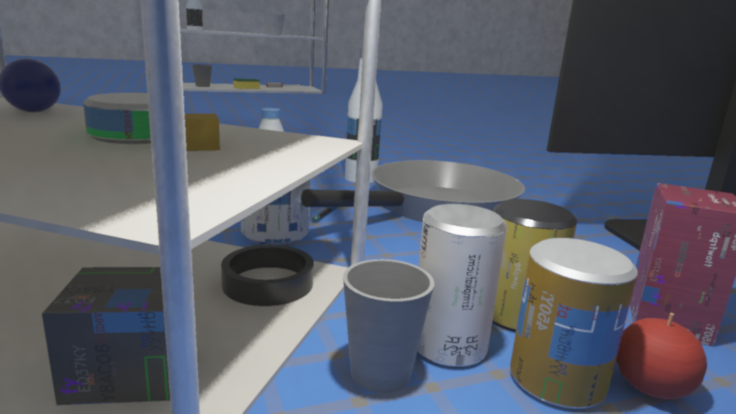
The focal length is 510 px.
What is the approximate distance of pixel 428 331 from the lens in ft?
1.362

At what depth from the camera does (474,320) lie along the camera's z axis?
1.324 ft

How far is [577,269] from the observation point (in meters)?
0.352

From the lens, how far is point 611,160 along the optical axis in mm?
1242

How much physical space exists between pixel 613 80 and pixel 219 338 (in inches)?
20.81

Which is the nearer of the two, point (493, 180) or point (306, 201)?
point (306, 201)

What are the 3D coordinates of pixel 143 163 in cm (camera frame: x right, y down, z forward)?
(-17.3, -3.4, 39.5)

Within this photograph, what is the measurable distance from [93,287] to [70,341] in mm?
39

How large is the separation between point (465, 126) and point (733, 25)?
3.265 ft

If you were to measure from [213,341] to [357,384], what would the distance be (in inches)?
5.01

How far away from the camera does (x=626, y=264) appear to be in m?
0.366

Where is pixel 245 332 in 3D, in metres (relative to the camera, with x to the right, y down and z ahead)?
(-0.105, 0.108, 0.441)

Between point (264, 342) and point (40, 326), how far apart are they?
0.618 ft

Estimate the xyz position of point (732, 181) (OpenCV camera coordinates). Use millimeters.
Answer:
(467, -33, 658)

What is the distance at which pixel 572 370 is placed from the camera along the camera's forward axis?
0.366m

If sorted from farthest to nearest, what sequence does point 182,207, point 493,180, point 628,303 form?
1. point 493,180
2. point 628,303
3. point 182,207

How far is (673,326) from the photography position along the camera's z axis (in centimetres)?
39.1

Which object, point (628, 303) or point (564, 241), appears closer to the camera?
point (628, 303)

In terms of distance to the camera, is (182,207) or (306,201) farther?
(306,201)

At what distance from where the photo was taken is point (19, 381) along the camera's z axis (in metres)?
0.365

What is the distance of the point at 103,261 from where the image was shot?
551 millimetres

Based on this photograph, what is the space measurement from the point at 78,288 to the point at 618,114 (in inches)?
23.78

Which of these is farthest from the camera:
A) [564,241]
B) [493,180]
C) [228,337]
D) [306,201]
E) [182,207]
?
[493,180]
